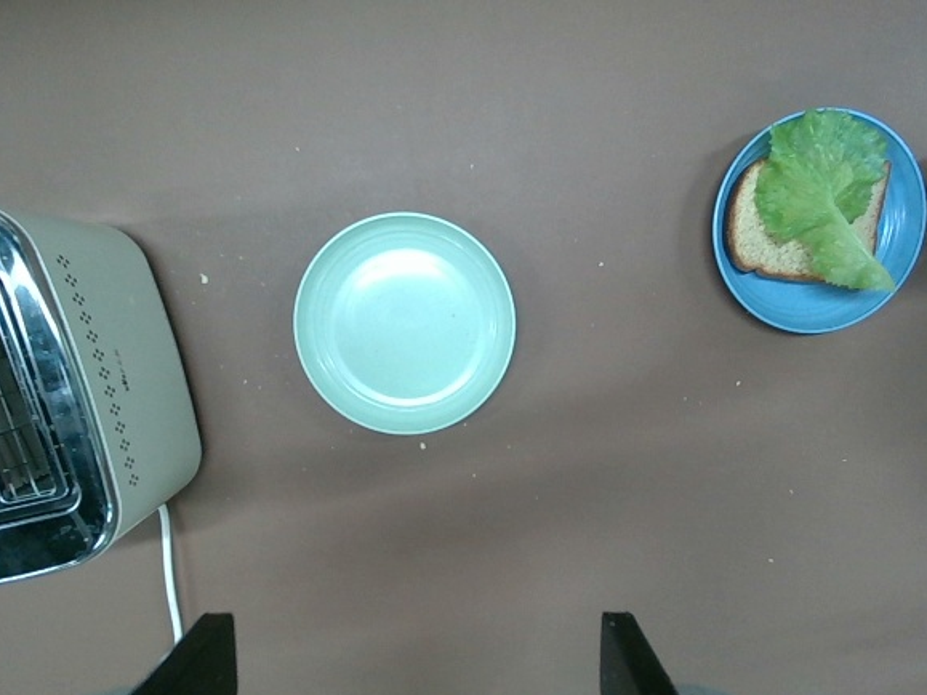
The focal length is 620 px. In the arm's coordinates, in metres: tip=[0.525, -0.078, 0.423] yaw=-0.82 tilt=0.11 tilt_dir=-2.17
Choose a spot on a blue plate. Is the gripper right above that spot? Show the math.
Blue plate: pixel (402, 305)
Going straight down, the gripper lands at: (438, 368)
Gap right in the image ≈ -0.031 m
Gap up in the image ≈ 0.060 m
Image right, in the arm's axes = (cos(yaw), sin(yaw)) = (cos(-0.82), sin(-0.82)) = (0.682, -0.731)
Image up, in the arm's axes = (-sin(yaw), cos(yaw)) = (0.731, 0.682)
Move = gap right * image right + gap up * image up = -0.031 * (0.682, -0.731) + 0.060 * (0.731, 0.682) = (0.023, 0.064) m
New position = tip + move = (0.525, -0.078) + (0.023, 0.064) = (0.548, -0.014) m
Length of the move = sqrt(0.023^2 + 0.064^2) = 0.068 m
Lined up (within 0.02 m)? 0.068 >= 0.02, so no
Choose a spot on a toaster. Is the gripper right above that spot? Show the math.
Toaster: pixel (72, 431)
Going straight down, the gripper lands at: (438, 368)
Gap right in the image ≈ -0.238 m
Gap up in the image ≈ -0.005 m
Image right, in the arm's axes = (cos(yaw), sin(yaw)) = (cos(-0.82), sin(-0.82)) = (0.682, -0.731)
Image up, in the arm's axes = (-sin(yaw), cos(yaw)) = (0.731, 0.682)
Move = gap right * image right + gap up * image up = -0.238 * (0.682, -0.731) + (-0.005) * (0.731, 0.682) = (-0.166, 0.171) m
New position = tip + move = (0.525, -0.078) + (-0.166, 0.171) = (0.359, 0.093) m
Length of the move = sqrt((-0.166)^2 + 0.171^2) = 0.238 m
Lined up (within 0.02 m)? 0.238 >= 0.02, so no
